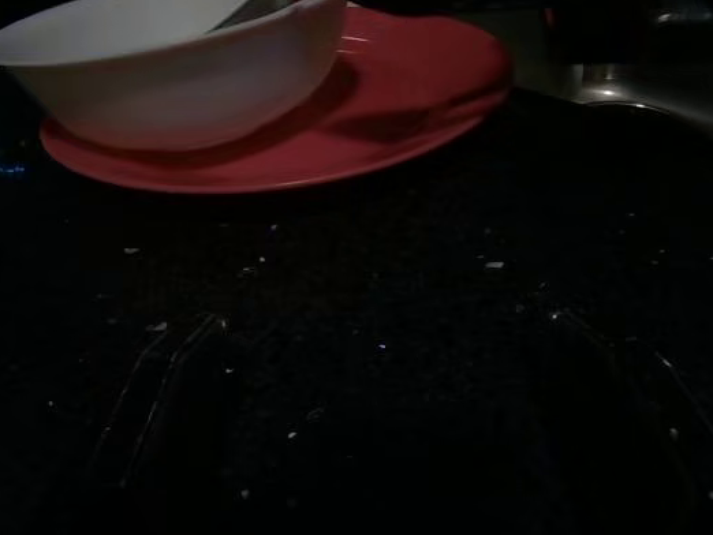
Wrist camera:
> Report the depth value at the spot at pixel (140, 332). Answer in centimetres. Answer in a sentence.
In this image, the depth of the spot at pixel (140, 332) is roughly 14.8 centimetres.
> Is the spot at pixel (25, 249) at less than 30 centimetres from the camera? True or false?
true
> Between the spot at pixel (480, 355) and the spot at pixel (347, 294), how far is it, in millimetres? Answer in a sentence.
In the real scene, the spot at pixel (347, 294) and the spot at pixel (480, 355) are separated by 44 millimetres, point to point.
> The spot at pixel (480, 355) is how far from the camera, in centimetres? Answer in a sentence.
Seen from the camera, the spot at pixel (480, 355) lies at a depth of 12.9 centimetres.
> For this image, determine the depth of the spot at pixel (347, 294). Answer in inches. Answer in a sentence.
Looking through the camera, the spot at pixel (347, 294) is about 6.2 inches away.
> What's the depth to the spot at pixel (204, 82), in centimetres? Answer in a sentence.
From the lens, the spot at pixel (204, 82) is about 17.8 centimetres away.
